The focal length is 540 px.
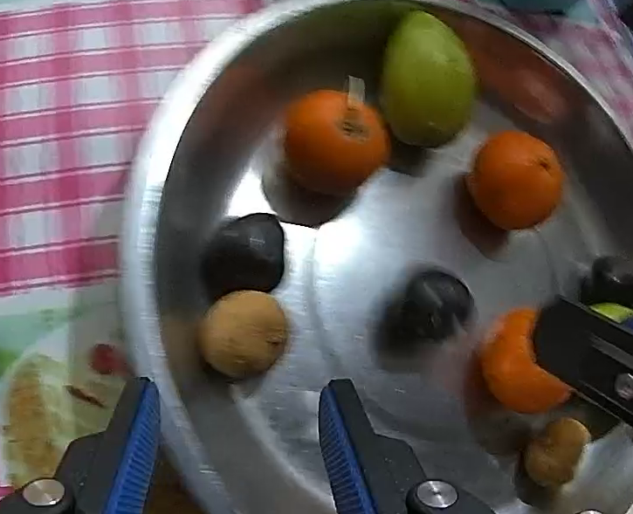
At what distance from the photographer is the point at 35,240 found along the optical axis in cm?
15.9

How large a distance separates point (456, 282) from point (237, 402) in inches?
3.23

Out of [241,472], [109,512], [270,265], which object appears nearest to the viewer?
[109,512]

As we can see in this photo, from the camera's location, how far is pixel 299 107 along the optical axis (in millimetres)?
176

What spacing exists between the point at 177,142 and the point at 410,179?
0.323ft

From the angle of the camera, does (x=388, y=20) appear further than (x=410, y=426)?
Yes

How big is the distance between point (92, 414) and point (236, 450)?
0.05 metres

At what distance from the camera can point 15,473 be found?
136 millimetres

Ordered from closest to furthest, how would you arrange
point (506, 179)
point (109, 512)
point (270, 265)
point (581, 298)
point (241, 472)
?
point (109, 512), point (241, 472), point (270, 265), point (506, 179), point (581, 298)

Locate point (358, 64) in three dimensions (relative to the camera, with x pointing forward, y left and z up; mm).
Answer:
(208, -19, 78)

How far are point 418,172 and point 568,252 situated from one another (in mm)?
81

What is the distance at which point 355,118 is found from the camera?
0.567ft

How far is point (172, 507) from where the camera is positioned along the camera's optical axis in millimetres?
148

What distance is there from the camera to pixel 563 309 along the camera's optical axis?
127 millimetres

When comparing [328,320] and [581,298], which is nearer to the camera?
[328,320]

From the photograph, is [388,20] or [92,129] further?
[388,20]

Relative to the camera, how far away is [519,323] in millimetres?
178

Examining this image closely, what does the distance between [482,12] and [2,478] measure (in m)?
0.26

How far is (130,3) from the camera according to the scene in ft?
0.65

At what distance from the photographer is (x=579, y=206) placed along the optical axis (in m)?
0.23

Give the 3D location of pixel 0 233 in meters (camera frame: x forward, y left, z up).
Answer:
(0.156, 0.104, 0.008)

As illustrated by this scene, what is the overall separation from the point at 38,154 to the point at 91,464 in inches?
5.06

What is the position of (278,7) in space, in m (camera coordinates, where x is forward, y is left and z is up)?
(0.178, 0.012, 0.089)
